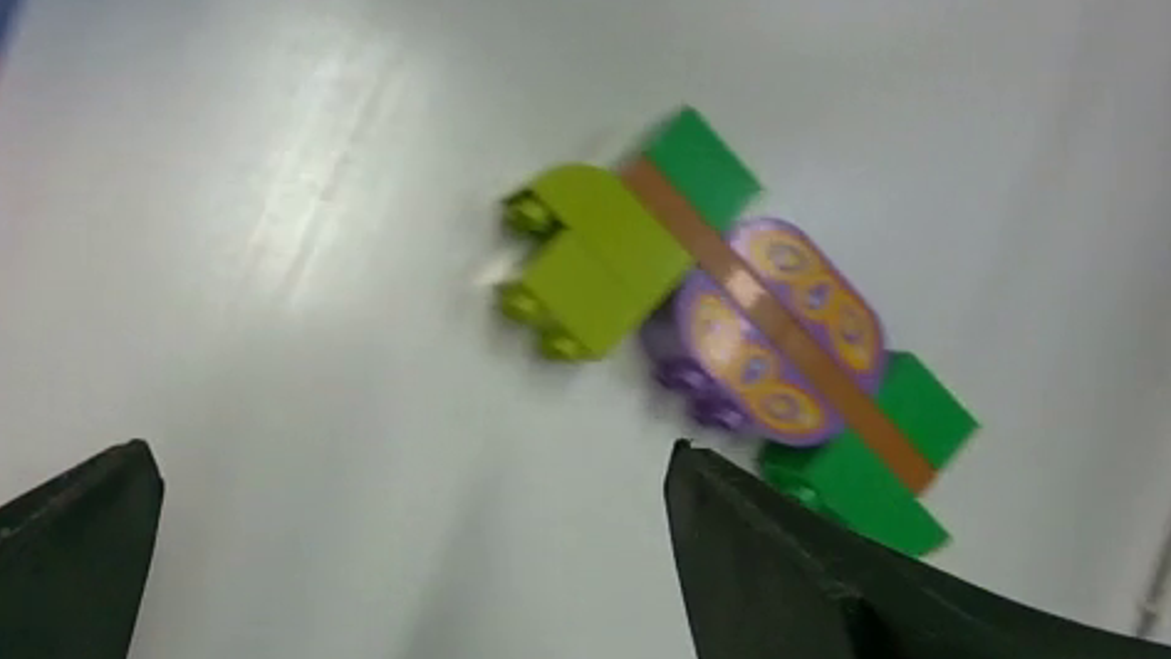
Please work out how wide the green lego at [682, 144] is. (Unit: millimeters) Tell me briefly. Around 19 millimeters, I'd say.
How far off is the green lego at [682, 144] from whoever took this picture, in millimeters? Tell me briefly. The depth is 260 millimeters.
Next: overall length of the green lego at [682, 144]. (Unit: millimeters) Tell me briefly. Around 32 millimeters, longest side.
